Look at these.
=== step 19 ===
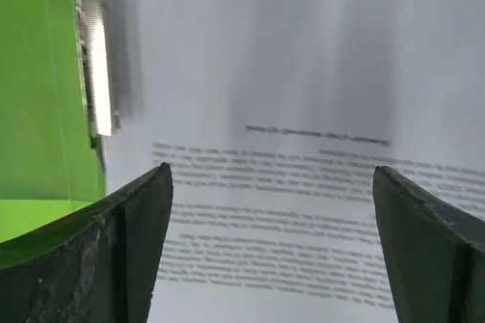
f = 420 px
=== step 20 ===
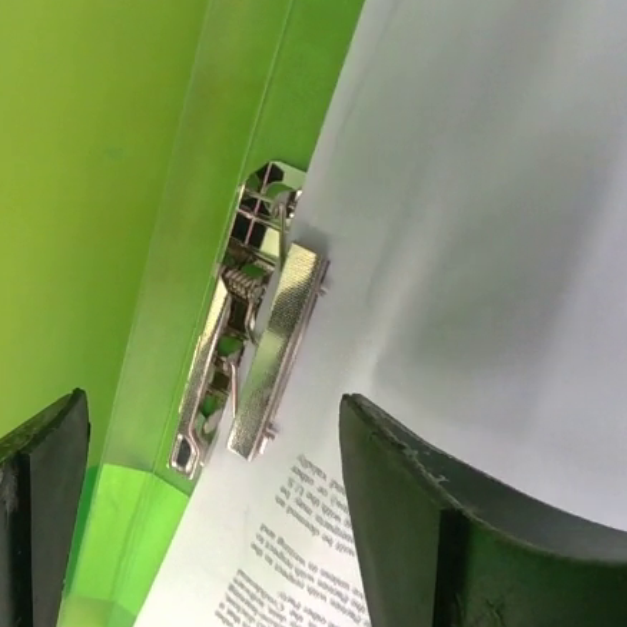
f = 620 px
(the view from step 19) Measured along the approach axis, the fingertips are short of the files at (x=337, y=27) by 7.3cm.
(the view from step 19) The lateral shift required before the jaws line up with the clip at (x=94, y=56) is 8.2cm to the left.
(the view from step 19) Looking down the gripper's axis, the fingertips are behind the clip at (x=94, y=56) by 6.4cm.
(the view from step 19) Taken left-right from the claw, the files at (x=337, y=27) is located 2.9cm to the right.
